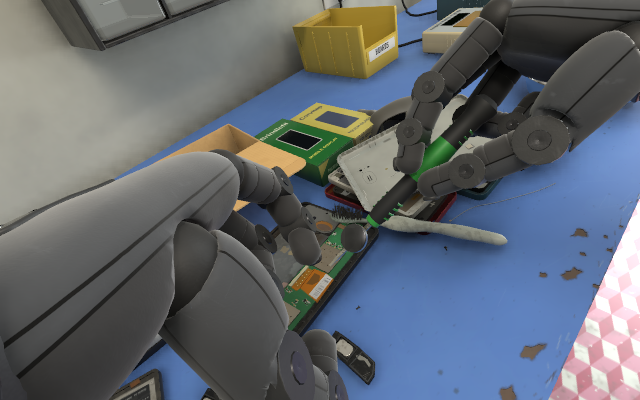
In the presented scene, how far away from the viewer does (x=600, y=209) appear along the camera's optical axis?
0.319 m

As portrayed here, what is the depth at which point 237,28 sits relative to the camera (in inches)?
27.40

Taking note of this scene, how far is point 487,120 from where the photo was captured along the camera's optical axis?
188 mm

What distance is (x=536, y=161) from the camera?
0.156 metres

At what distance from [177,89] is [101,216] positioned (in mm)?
664

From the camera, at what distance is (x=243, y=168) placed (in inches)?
5.51

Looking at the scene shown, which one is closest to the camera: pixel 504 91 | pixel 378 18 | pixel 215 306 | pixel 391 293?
pixel 215 306

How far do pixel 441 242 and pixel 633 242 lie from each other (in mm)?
1192

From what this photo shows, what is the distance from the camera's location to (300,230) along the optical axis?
17.9 cm

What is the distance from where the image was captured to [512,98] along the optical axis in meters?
0.501

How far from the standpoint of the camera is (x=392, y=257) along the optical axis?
0.332 meters

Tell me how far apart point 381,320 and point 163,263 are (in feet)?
0.804

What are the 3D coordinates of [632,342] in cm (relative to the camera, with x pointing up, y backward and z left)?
(-37.5, -89.4, -82.2)

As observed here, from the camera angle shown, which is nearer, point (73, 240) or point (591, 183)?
point (73, 240)

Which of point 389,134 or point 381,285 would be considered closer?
point 381,285

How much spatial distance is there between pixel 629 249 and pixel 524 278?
1155mm

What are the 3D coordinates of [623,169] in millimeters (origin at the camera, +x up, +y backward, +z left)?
(31, -350, -312)

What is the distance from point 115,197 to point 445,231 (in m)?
0.298

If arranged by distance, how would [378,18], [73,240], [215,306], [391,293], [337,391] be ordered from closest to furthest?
[73,240]
[215,306]
[337,391]
[391,293]
[378,18]

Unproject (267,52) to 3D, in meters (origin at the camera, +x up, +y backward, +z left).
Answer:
(0.331, -0.762, 0.118)

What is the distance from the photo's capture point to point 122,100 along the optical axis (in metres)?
0.595

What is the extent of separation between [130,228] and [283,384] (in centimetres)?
5.8

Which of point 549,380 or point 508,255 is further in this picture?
point 508,255
